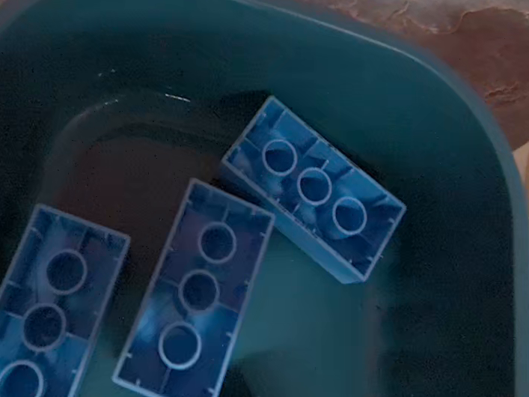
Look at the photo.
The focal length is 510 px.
(1) What's the physical length of the blue brick seen at column 286, row 168? [cm]
Solution: around 6.4 centimetres
(2) How wide is the blue brick seen at column 286, row 168 from the gripper's point of view? [cm]
Solution: around 3.5 centimetres
(3) between the blue brick seen at column 286, row 168 and the blue lego seen at column 31, row 352 which is further from camera
Solution: the blue brick
(4) If I'm looking through this camera, how far away is the teal tub? [cm]
Solution: around 18.4 centimetres
